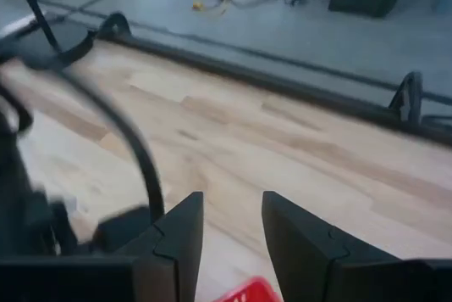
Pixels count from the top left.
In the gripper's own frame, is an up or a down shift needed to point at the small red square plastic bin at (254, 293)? down
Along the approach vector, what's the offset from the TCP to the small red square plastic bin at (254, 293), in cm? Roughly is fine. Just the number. 7
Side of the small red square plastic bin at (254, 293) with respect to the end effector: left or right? right
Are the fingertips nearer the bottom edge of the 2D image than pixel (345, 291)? no
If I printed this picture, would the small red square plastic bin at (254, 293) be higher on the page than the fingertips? no
